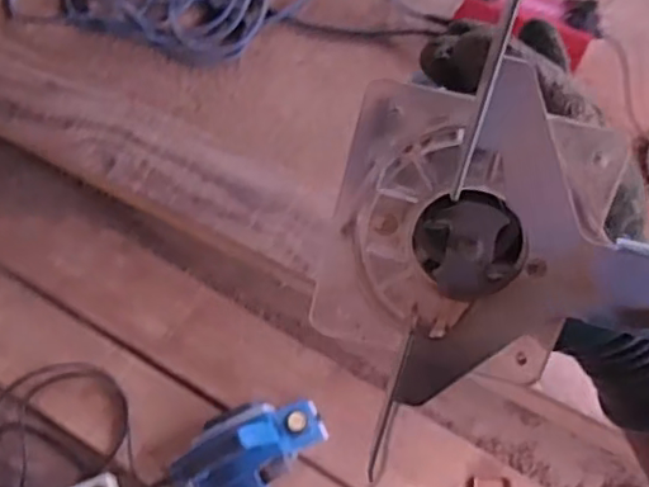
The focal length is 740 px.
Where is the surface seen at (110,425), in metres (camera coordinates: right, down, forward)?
(-0.377, 0.320, 1.270)

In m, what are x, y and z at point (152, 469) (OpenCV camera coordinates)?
(-0.296, 0.388, 1.241)

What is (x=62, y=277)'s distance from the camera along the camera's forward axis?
1.362 m

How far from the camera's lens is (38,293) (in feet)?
4.462

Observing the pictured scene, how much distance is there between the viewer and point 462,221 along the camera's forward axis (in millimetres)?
236

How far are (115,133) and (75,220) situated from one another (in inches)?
7.24

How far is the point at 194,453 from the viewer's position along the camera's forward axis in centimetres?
119.4

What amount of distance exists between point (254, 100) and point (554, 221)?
4.392 ft

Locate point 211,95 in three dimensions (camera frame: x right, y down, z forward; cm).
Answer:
(-23.7, -30.1, 152.6)

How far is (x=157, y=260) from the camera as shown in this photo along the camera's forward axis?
1373 millimetres

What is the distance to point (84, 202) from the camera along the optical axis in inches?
56.43

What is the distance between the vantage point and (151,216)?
55.65 inches

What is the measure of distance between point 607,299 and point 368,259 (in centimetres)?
7.6

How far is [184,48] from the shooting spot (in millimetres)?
1588

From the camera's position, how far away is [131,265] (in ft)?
4.485

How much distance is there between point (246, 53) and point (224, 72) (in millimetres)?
68
